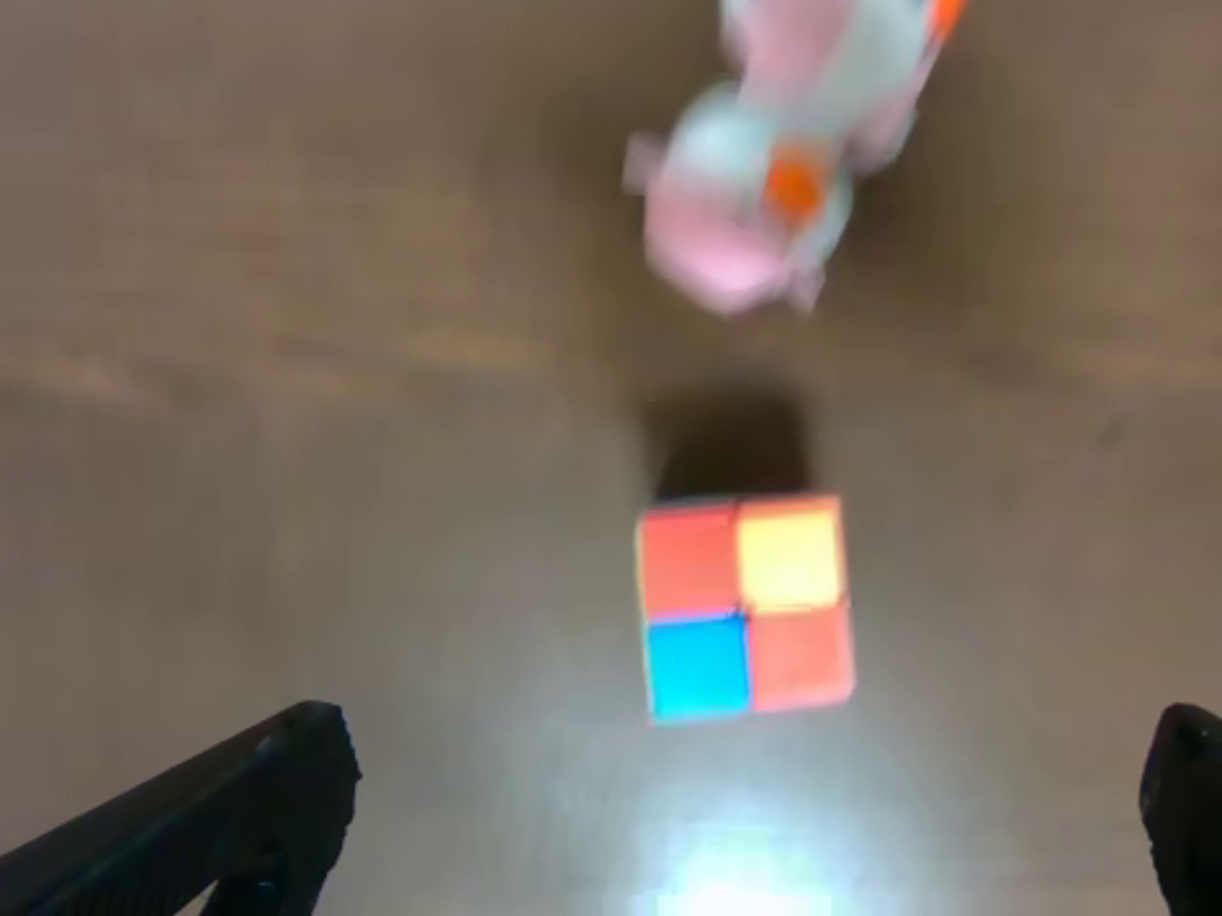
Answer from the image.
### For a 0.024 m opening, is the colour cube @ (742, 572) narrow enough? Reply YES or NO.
NO

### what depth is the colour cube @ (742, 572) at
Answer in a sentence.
Seen from the camera, the colour cube @ (742, 572) lies at a depth of 203 mm.

